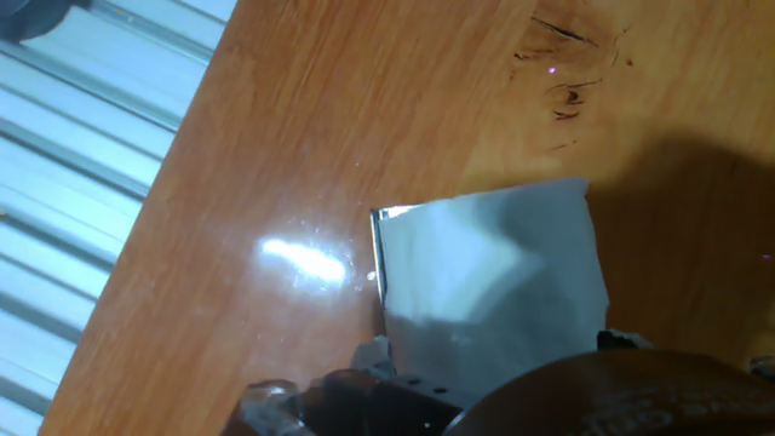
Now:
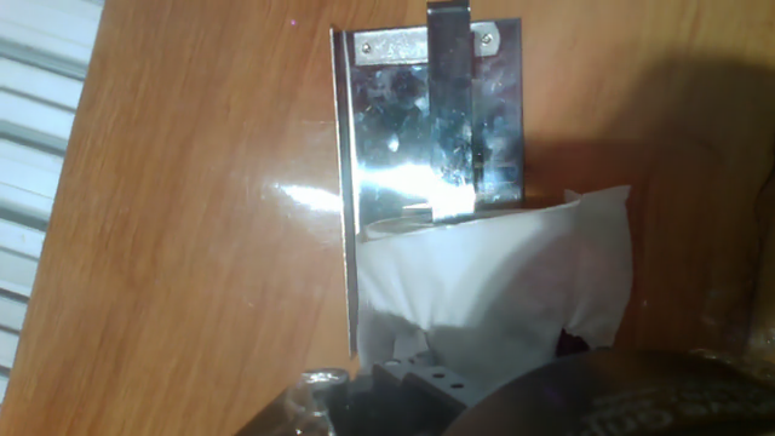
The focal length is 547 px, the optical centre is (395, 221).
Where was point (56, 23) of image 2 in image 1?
[91, 270]
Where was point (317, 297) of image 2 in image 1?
out of view
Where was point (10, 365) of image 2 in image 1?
out of view
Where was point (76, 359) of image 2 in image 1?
out of view
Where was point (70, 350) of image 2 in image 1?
out of view
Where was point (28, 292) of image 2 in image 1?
out of view
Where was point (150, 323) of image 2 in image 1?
out of view
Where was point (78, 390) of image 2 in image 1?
out of view
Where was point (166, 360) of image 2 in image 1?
out of view
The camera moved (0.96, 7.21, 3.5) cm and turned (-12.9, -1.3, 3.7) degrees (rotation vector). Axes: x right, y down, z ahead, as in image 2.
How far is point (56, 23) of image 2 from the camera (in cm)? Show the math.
In image 1: (91, 270)
Lens distortion: small
Corrected for the turn = (91, 270) rotated by (12.9, 1.3, -3.7) degrees = (106, 166)
Shift in y = 166 − 23 = 143 px
Pixels from centre = 166 − 221 = -55 px
Depth = (focal length × move down − pixels from centre × move ahead) ÷ shift = (547 × 7.21 − (-55) × 3.5) ÷ 143 = (3943.87 − (-192.5)) ÷ 143 = 4136.37 ÷ 143 = 28.9 cm
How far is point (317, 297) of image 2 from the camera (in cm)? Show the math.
In image 1: out of view, so can't triangulate
Depth ≈ 31.6 cm
